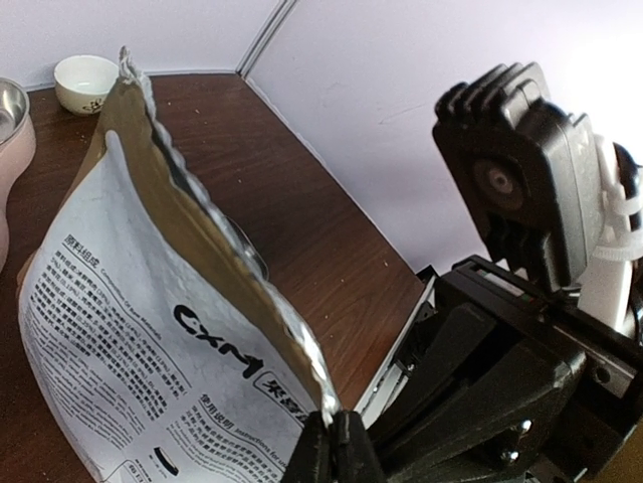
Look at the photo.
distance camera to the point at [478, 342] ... 10.1 centimeters
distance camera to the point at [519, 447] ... 8.8 centimeters
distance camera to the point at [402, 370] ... 54.7 centimeters
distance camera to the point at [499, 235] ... 8.2 centimeters
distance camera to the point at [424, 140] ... 67.6 centimeters
